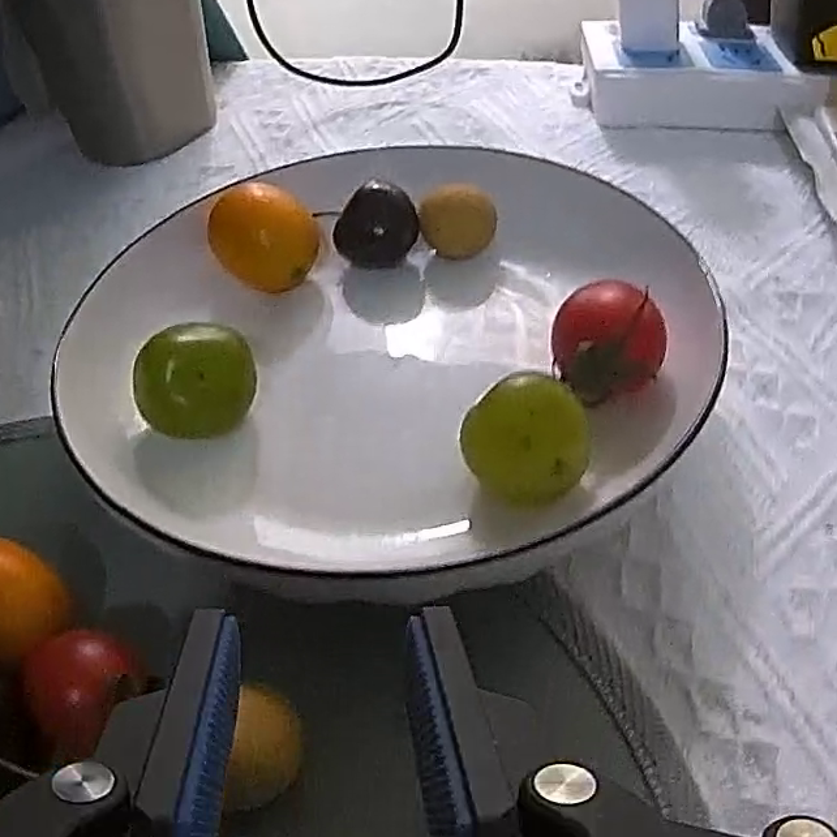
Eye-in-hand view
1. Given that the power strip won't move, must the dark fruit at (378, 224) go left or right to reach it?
right
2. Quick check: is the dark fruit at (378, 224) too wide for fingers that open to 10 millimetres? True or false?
true
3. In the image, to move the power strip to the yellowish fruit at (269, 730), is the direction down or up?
down
